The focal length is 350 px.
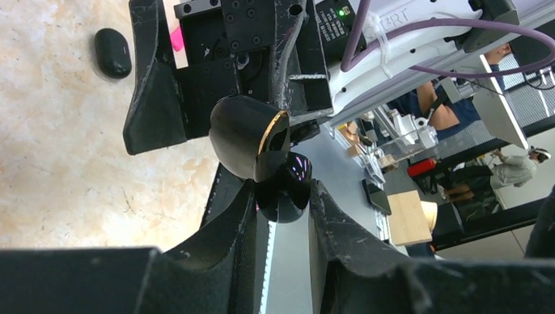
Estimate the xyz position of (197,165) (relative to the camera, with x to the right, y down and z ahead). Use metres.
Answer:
(-0.109, 0.011, 0.481)

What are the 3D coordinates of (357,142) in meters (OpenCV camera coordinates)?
(0.235, -0.044, 1.016)

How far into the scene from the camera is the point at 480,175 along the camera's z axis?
4.30 m

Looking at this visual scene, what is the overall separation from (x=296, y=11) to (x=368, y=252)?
0.527 ft

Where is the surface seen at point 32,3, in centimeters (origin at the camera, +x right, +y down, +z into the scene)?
(-26.6, -16.7, 37.5)

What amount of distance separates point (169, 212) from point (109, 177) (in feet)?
0.26

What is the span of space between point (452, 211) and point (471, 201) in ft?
1.49

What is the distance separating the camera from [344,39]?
29.2 cm

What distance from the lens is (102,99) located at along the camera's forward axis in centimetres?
39.9

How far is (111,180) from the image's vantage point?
14.53 inches

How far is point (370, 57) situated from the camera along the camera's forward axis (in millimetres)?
358

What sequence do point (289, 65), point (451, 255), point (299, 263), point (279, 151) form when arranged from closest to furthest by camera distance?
point (279, 151)
point (289, 65)
point (299, 263)
point (451, 255)

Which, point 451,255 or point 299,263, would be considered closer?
point 299,263

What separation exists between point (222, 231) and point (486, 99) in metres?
1.12

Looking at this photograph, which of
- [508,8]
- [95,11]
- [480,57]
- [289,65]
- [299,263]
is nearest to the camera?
[289,65]

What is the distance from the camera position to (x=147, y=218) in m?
0.39

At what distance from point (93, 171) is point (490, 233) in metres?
4.38

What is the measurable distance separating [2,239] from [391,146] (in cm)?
106.5

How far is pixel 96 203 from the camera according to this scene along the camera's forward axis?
1.137 ft

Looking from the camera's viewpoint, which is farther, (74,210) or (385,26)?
(385,26)

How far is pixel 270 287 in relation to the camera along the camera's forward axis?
1.613 feet

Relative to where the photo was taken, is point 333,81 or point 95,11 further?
point 95,11

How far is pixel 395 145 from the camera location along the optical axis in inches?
45.72
